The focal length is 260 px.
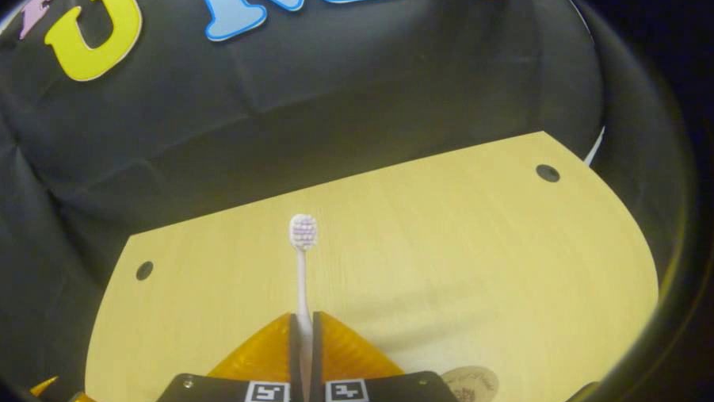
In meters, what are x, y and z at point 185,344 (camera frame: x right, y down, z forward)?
(-0.243, 0.248, 0.257)

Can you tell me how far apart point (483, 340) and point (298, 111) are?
1.526 ft

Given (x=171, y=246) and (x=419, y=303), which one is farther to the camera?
(x=171, y=246)

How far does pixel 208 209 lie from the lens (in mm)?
511

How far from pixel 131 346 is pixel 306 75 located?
623mm

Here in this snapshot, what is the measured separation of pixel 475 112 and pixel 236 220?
557 mm

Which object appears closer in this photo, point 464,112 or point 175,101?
point 175,101

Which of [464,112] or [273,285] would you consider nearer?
[273,285]

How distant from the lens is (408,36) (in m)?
0.335

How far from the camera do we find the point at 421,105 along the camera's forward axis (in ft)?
1.426

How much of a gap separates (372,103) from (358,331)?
1.296 ft

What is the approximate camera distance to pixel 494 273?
0.954 feet

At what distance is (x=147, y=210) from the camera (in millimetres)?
478

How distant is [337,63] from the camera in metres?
0.355

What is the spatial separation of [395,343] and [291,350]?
7.90 inches

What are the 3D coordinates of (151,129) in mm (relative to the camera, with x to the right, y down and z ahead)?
(-390, -167, 359)

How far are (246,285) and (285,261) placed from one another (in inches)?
2.98

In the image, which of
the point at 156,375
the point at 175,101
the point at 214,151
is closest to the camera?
the point at 156,375

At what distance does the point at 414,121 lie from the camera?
456mm

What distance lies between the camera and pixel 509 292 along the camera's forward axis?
26.4 centimetres

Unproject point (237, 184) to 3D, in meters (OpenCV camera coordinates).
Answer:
(-0.245, -0.041, 0.481)

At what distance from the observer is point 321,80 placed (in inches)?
14.61

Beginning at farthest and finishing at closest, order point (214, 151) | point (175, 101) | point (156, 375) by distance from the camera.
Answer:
point (214, 151) → point (175, 101) → point (156, 375)
